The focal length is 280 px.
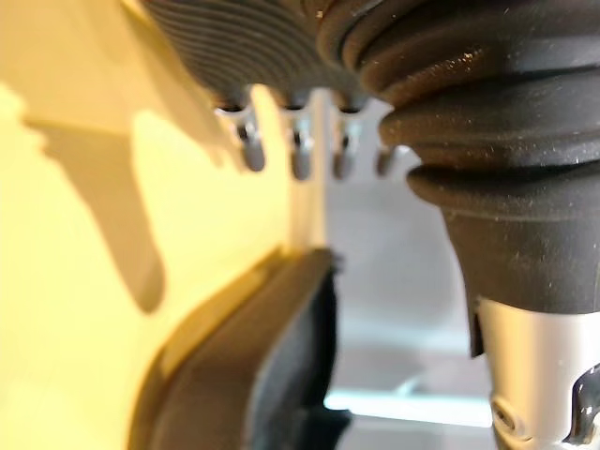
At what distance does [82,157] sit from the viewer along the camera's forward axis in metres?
0.075

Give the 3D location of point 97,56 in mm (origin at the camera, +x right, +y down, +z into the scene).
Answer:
(-57, -48, 77)

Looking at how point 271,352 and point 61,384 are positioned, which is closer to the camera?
point 61,384

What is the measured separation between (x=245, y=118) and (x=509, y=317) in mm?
110

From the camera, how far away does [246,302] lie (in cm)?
16.1

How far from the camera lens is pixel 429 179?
6.0 cm

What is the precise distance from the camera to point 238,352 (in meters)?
0.120

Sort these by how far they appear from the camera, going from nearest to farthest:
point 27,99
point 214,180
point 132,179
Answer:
point 27,99 < point 132,179 < point 214,180

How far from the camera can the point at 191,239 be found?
0.395ft

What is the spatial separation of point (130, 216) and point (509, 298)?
0.105 meters

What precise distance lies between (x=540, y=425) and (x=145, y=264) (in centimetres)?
11.8

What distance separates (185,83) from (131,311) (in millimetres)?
88

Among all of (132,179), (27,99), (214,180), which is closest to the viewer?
(27,99)

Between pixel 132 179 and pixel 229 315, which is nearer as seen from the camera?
pixel 132 179

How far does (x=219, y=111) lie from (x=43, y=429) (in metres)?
0.108

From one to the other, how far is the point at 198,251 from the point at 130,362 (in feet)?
0.157

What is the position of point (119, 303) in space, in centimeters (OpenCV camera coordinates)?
(-5.9, 2.2, 8.8)

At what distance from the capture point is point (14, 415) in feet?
0.201

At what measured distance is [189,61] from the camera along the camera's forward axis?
0.280 ft

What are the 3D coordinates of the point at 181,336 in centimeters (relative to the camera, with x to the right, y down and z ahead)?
(-5.3, 4.3, 11.7)

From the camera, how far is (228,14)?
0.067m

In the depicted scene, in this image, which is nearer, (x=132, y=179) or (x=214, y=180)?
(x=132, y=179)

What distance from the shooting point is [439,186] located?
5.8cm
